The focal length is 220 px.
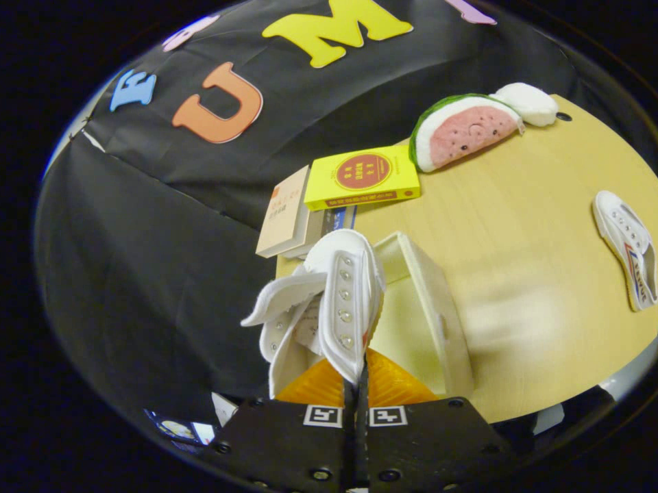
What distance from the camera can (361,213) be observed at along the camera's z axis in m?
0.542

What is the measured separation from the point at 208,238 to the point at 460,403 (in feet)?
3.287

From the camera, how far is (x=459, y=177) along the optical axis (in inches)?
15.60

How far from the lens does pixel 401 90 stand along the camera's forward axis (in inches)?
18.30

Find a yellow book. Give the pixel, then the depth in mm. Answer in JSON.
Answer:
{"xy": [364, 177], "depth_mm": 476}

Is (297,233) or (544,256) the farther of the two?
(297,233)

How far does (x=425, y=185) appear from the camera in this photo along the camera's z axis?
44.7 cm

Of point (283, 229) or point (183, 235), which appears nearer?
point (283, 229)

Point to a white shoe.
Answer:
(336, 300)

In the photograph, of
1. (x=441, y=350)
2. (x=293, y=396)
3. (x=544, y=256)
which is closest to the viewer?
(x=293, y=396)

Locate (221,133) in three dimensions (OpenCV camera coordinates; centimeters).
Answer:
(-39.8, -44.7, 60.9)

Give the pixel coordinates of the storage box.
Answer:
(429, 322)

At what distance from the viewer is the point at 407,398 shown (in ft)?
0.241

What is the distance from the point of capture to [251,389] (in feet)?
2.580

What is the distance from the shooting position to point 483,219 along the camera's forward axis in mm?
331

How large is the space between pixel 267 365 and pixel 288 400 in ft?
3.394

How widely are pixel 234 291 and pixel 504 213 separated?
3.275ft

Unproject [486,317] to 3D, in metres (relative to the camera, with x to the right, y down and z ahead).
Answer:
(0.244, 0.131, 0.266)

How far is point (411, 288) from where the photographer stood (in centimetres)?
37.1

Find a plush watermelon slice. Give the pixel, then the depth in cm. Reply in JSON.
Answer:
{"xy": [463, 130], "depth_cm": 32.9}

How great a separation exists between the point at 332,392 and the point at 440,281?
0.827 ft
